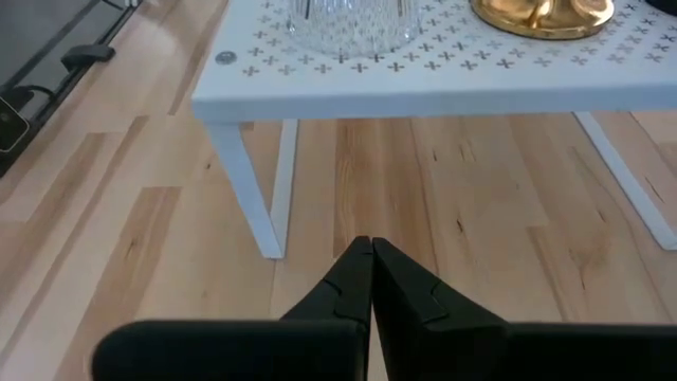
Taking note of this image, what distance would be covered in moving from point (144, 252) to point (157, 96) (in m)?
0.201

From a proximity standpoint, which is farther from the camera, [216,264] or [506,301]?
[216,264]

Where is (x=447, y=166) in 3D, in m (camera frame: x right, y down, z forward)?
(0.100, -0.025, 0.315)

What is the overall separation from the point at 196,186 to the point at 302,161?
97 millimetres

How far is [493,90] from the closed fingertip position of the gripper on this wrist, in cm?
8.5

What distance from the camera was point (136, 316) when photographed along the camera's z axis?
235mm

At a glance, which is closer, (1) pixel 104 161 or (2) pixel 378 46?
(2) pixel 378 46

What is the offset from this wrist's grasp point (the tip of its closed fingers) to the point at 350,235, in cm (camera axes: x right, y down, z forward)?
(-0.1, 1.4, 16.4)

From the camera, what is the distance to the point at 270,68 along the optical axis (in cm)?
15.0

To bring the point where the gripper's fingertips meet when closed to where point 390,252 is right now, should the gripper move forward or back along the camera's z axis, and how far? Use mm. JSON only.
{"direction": "back", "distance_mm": 18}

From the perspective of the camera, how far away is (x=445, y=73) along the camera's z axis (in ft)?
0.475

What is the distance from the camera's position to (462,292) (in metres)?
0.243

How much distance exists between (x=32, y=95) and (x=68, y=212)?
0.574 feet

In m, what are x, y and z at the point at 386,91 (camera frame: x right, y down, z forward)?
(0.019, -0.041, 0.139)

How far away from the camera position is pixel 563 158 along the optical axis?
1.043 feet

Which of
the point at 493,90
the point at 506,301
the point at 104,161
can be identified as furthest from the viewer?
the point at 104,161

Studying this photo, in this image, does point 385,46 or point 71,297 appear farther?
point 71,297

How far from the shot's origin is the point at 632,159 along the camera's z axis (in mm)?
315

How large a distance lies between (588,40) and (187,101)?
1.182ft

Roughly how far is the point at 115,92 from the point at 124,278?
0.805 ft

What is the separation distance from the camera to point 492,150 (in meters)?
0.325

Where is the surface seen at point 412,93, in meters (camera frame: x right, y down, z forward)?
(0.029, -0.041, 0.139)

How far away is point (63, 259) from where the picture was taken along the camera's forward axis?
26.3 cm

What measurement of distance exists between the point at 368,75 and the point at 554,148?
0.264 metres

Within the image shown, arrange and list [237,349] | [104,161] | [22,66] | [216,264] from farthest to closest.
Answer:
[22,66] > [104,161] > [216,264] > [237,349]

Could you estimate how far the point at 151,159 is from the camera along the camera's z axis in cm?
32.6

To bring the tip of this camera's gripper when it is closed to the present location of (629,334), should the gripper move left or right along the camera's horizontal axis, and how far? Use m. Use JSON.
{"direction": "right", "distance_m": 0.019}
